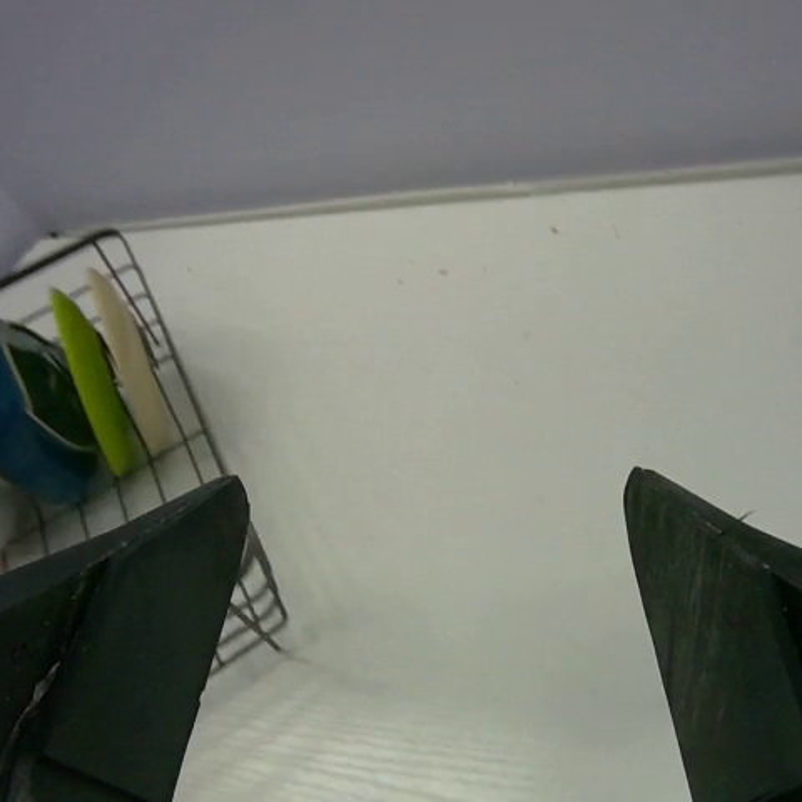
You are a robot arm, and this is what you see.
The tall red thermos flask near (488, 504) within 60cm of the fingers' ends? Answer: Not in the image.
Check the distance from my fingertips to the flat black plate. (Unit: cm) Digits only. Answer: Flat black plate not visible.
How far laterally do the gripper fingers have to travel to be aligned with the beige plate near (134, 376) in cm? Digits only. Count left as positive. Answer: 21.4
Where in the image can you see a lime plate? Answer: (92, 385)
